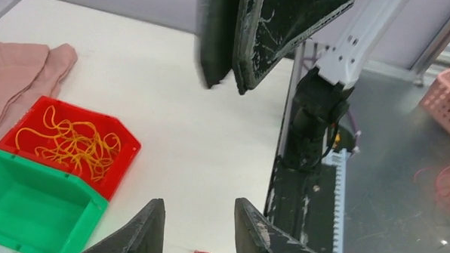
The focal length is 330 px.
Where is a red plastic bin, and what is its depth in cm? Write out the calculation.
Location: (107, 124)
Edge pixels: (22, 117), (128, 166)
Apparent span = √((128 - 22)² + (166 - 117)²) = 117 px
True span ≈ 18.3 cm
Distance = focal length · true span / apparent span = 330 · 18.3 / 117 = 51.6 cm
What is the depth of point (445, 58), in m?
0.842
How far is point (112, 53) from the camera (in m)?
0.735
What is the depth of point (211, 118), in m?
0.653
